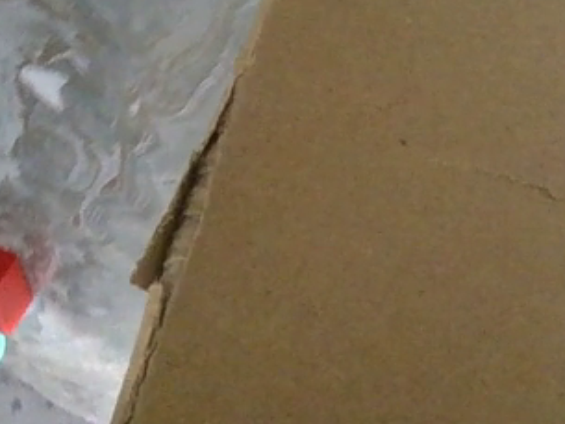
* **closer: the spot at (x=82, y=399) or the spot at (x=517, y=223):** The spot at (x=517, y=223).
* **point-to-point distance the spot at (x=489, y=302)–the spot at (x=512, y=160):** 0.022 m.
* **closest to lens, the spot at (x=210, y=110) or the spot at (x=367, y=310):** The spot at (x=367, y=310).
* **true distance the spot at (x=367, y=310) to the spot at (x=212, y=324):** 0.018 m.
